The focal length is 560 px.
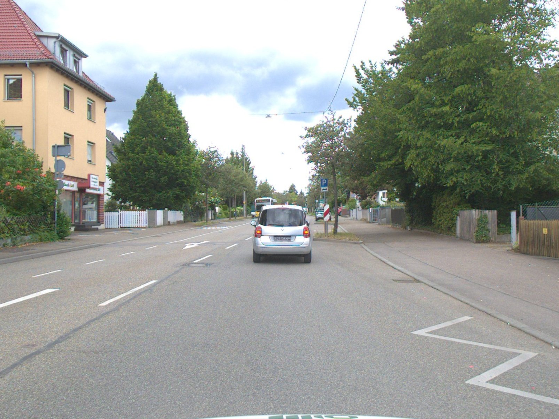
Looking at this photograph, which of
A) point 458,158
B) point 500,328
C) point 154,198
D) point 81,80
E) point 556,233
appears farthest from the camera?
point 154,198

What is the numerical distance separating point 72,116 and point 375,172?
63.3 feet

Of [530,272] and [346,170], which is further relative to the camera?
[346,170]

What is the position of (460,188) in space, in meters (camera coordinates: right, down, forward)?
(7.57, -0.84, 23.50)

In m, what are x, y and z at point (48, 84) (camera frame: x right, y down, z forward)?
(-13.06, -6.74, 31.87)

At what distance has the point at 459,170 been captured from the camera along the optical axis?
23.0 metres

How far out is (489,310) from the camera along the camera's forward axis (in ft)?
28.1

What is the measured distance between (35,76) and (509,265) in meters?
27.7

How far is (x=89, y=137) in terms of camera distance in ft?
124

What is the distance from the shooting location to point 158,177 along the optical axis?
4712 centimetres

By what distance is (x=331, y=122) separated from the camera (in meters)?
27.5

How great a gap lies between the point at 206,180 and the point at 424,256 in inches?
1467

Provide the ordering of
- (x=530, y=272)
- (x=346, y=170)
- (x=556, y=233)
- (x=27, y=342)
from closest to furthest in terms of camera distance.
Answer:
(x=27, y=342)
(x=530, y=272)
(x=556, y=233)
(x=346, y=170)

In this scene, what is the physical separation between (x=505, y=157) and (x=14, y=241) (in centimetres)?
1954

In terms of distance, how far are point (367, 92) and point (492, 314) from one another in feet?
71.8

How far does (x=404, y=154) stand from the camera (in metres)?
28.8

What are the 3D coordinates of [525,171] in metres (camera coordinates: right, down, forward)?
(9.58, -1.42, 21.86)

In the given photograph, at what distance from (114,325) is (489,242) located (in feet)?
56.0

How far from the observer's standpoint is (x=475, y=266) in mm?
14138

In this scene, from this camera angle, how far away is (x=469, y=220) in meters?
22.2

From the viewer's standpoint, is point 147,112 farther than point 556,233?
Yes

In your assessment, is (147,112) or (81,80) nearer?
(81,80)

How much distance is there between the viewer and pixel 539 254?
1692 centimetres
